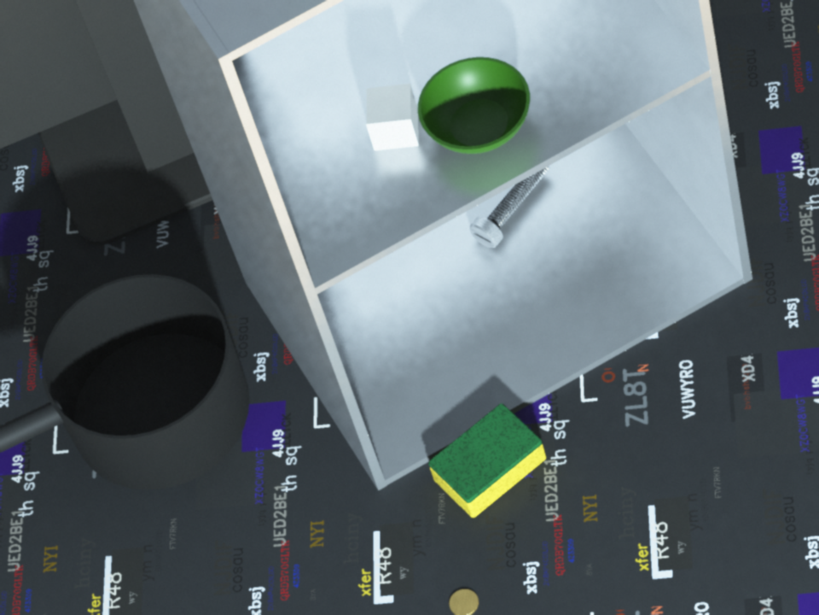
what is distance of the block at (392, 116) to the camera
Use meters. A rough figure will do. Digits only.
Answer:
2.6
dist the coin at (463, 602) to the block at (392, 116)? Use meters. A rough figure will do. Digits only.
Answer:
0.4
Report the depth value at the bowl at (473, 104). Use meters. A rough figure will do. Digits only.
Answer:
2.6
If you stretched a string from the bolt at (503, 212) straight to the spot at pixel (38, 244), how long would it be? Use meters. A rough figure will do. Digits only.
Answer:
0.5
What's the z-distance of the bolt at (503, 212) from the camera? Use meters. A rough figure will do. Digits only.
Answer:
2.9
Tell me the distance between the camera and the coin at (463, 602). Use meters. A rough figure will do. Digits only.
Answer:
2.7
camera to the spot at pixel (713, 7) distance pls
Use meters. A rough figure will do. Digits only.
Answer:
3.0
